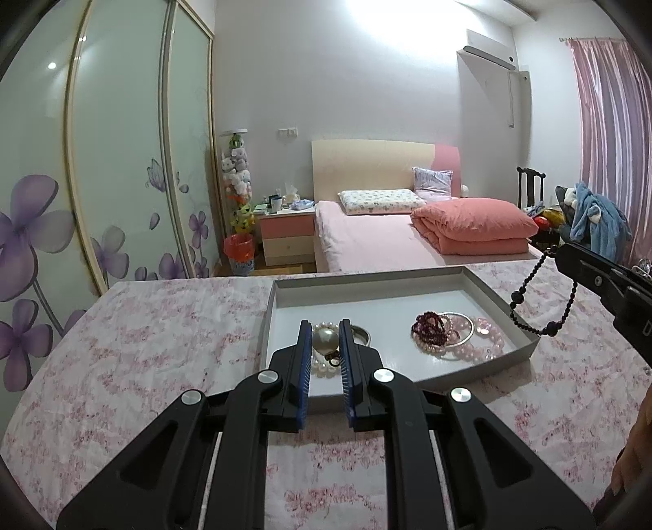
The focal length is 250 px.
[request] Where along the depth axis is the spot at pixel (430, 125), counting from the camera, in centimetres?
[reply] 200
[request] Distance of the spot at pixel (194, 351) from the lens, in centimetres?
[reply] 28
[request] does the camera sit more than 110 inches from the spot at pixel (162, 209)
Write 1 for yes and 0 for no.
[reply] 0
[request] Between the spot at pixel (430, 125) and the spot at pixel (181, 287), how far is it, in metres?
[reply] 2.46
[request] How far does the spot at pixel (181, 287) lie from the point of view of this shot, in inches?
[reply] 17
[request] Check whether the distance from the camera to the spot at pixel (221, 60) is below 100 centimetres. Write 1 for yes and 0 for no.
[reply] 0
